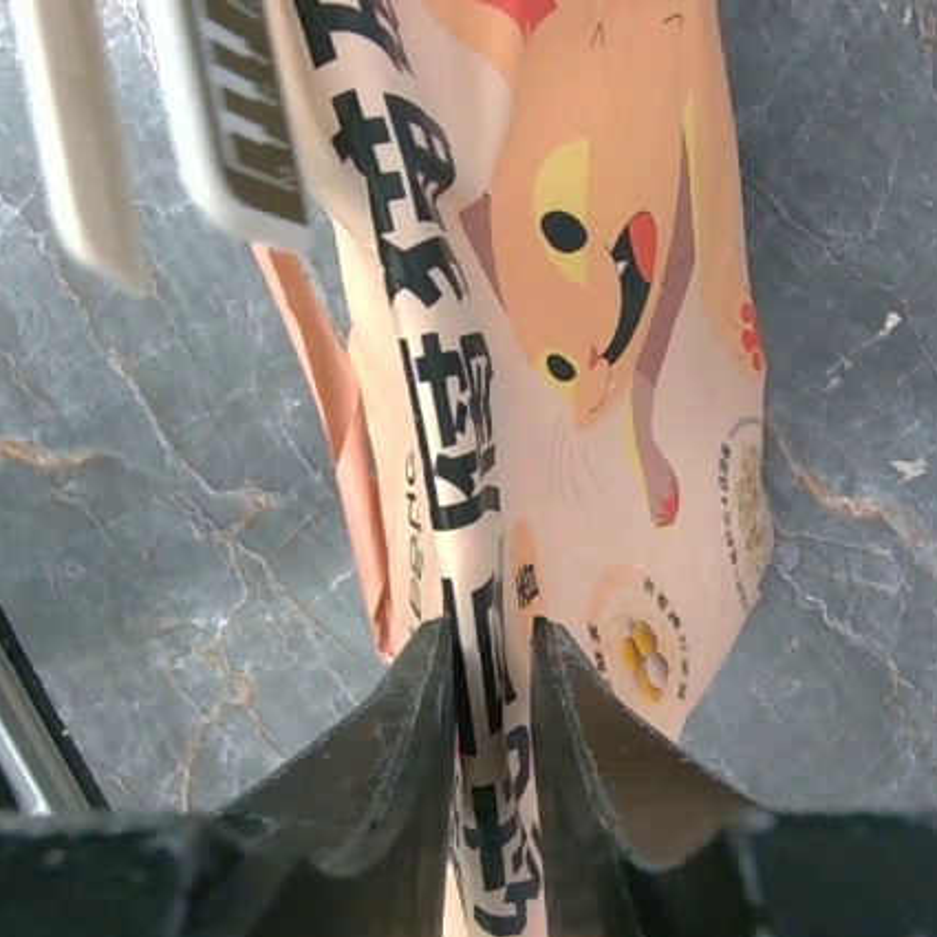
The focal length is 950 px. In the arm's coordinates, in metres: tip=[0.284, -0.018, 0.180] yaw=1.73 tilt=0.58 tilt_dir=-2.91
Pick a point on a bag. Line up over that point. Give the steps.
Bag: at (539, 386)
Spot straight below the gripper: (492, 643)
Offset right in the image ≈ 0.007 m
Offset up in the image ≈ 0.035 m
Image right, in the arm's axes = (cos(yaw), sin(yaw)) = (cos(1.73), sin(1.73)) = (-0.159, 0.987)
Image up, in the arm's axes = (-sin(yaw), cos(yaw)) = (-0.987, -0.159)
Move = offset right × image right + offset up × image up = 0.007 × (-0.159, 0.987) + 0.035 × (-0.987, -0.159) = (-0.036, 0.001) m
Target = tip + move = (0.284, -0.018) + (-0.036, 0.001) = (0.248, -0.017) m
Distance to move = √((-0.036)² + 0.001²) = 0.036 m
Lined up already (within 0.02 m)? 0.036 ≥ 0.02, so no
